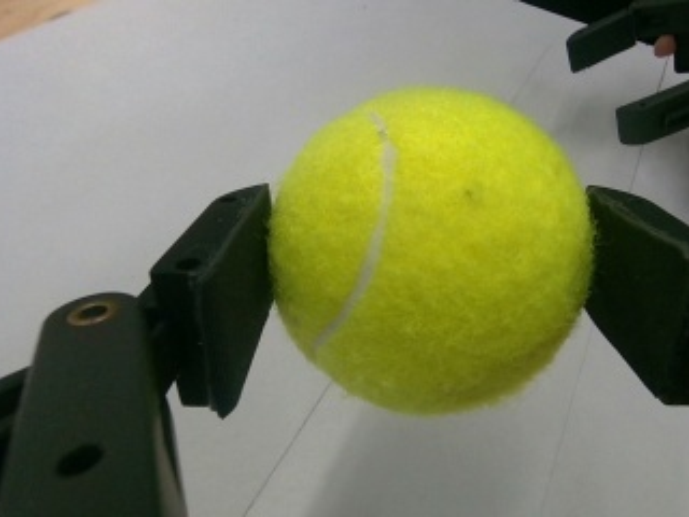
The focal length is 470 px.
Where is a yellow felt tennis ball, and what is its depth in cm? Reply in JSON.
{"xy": [431, 229], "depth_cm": 6.3}
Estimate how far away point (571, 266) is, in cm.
7.2
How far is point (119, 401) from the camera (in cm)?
5.6
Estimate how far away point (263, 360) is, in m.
0.19
